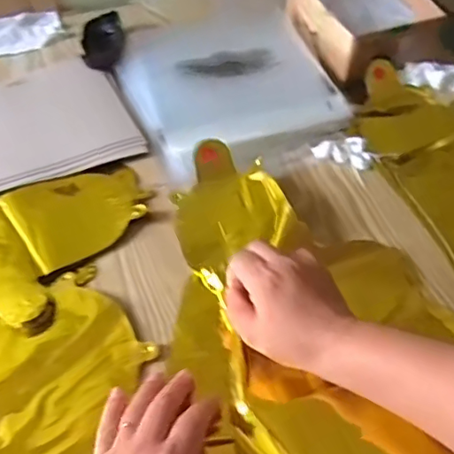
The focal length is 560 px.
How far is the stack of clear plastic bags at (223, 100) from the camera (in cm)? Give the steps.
Opposite edges: (135, 119), (314, 57)
Actual size ≈ 22.5 cm
Size in the image = √((314 - 135)² + (119 - 57)²) = 189 px
Depth = focal length · actual size / size in the image = 560 · 22.5 / 189 = 66.7 cm
